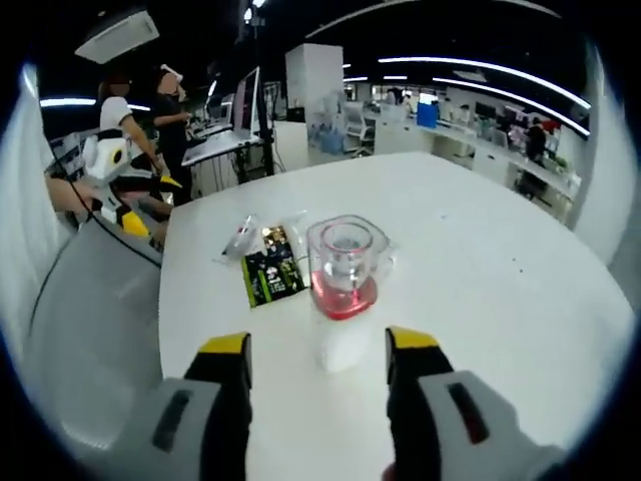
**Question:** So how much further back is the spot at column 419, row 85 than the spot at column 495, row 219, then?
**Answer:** Around 347.7 cm, I think.

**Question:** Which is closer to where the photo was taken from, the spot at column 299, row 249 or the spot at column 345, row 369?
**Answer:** The closer one is the spot at column 345, row 369.

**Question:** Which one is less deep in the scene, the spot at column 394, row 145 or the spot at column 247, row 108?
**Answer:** Looks like the spot at column 247, row 108.

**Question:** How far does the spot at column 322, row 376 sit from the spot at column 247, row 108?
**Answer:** About 76.5 cm apart.

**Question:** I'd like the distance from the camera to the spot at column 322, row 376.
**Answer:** Depth: 18.8 cm.

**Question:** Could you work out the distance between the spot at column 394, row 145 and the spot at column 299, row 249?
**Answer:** Approximately 280.8 cm.

